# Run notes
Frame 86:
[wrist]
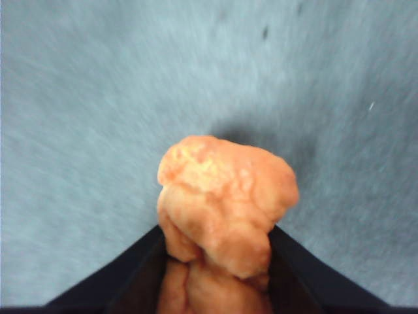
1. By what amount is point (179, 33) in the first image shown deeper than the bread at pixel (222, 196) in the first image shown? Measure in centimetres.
6.6 centimeters
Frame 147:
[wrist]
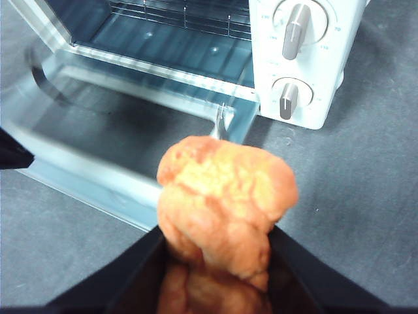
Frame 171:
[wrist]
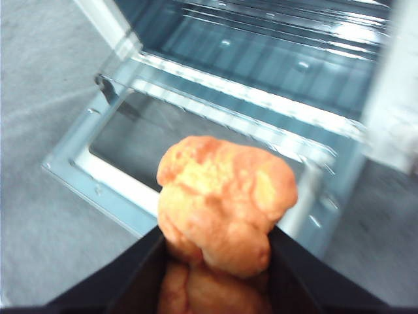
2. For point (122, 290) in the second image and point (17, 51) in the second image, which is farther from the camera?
Point (17, 51) in the second image
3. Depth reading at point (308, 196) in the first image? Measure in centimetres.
14.5 centimeters
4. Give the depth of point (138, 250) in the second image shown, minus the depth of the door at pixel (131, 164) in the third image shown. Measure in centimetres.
-26.1 centimeters
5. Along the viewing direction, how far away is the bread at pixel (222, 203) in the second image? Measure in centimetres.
9.2 centimeters
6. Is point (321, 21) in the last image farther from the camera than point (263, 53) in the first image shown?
Yes
